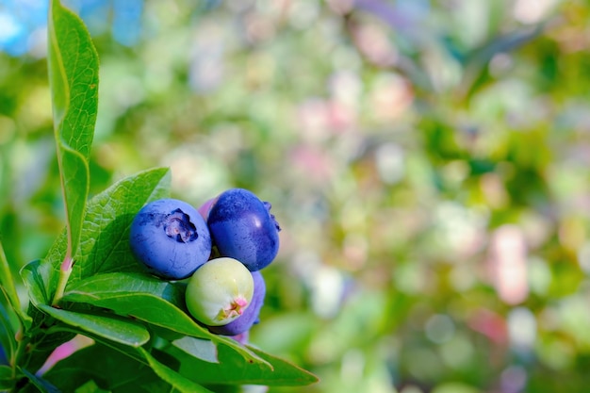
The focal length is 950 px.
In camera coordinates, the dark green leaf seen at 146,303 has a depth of 0.152 m.
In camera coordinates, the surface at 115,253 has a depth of 0.169 m.
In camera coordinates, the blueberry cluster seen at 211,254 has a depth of 0.176 m.
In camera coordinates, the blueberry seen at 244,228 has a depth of 0.168 m.
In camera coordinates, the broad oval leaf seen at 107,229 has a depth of 0.168 m.
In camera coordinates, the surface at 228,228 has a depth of 0.169 m.
